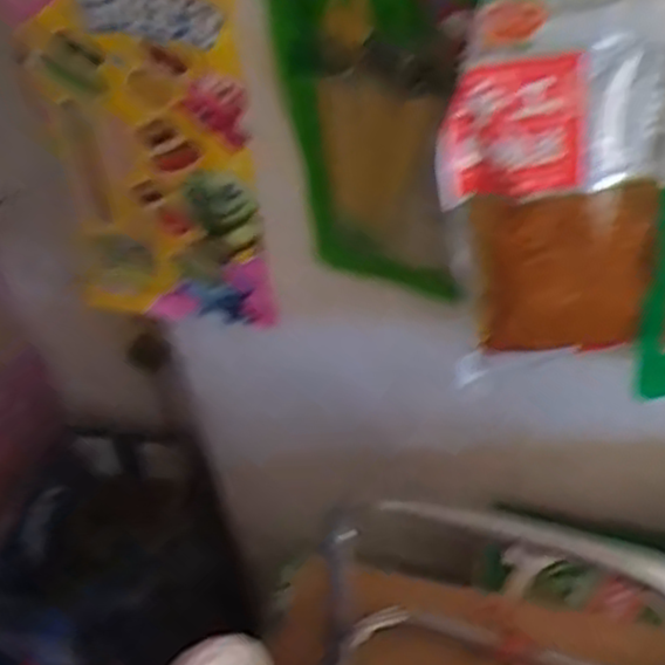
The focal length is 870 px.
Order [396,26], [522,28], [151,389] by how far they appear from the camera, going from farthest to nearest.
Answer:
[151,389], [396,26], [522,28]

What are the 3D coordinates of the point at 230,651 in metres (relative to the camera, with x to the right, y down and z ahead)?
(-0.058, 0.183, 0.512)

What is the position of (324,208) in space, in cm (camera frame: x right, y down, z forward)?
(-0.5, -8.1, 56.4)

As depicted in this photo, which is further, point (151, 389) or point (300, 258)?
point (151, 389)

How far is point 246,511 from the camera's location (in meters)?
0.93

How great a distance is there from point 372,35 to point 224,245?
196mm

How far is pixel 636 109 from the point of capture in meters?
0.41

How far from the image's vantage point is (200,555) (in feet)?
3.25

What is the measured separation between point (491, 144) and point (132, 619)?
752 mm

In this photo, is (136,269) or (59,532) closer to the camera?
(136,269)

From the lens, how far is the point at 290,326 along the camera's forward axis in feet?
2.14

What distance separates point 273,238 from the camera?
59.0 cm

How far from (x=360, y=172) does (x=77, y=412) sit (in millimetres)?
595

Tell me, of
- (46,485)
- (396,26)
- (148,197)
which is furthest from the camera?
(46,485)

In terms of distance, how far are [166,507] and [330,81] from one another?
0.69m

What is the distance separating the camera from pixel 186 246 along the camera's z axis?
614mm

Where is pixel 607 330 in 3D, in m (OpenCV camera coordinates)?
(0.162, -0.001, 0.506)

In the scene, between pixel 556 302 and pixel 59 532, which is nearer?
pixel 556 302

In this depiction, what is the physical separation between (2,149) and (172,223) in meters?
0.47

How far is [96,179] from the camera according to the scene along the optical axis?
613mm

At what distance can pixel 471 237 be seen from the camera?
18.02 inches

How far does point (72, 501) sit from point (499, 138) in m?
0.78

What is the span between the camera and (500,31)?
38.6 cm
